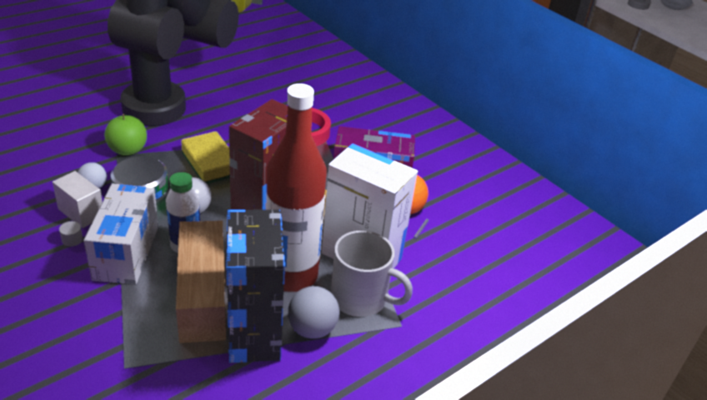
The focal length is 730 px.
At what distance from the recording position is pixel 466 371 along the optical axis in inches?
25.23

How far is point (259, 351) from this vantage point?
0.907 meters

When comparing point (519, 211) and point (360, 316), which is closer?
point (360, 316)

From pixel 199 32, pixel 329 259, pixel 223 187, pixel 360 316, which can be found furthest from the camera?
pixel 199 32

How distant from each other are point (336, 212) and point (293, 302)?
0.153 m

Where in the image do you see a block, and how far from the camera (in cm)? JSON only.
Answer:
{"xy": [77, 198], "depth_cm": 105.1}

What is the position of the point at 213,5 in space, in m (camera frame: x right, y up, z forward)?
(-0.248, 0.343, 1.289)

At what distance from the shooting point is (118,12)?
1.202m

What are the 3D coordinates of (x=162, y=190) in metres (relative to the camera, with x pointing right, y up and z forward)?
(-0.299, 0.015, 1.140)

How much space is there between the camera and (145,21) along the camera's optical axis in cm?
119.1

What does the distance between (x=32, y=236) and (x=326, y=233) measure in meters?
0.427

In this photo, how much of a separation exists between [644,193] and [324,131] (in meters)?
0.543

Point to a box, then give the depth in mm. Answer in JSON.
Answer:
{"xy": [368, 198], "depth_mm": 974}

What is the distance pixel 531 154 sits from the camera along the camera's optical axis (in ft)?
4.366

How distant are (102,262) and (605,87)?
0.801m

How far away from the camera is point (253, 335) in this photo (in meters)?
0.886

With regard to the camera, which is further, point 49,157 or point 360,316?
point 49,157

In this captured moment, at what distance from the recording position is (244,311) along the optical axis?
0.857 metres

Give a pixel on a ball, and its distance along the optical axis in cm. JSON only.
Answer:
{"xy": [93, 173], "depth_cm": 112.4}

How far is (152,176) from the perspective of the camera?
1.133m
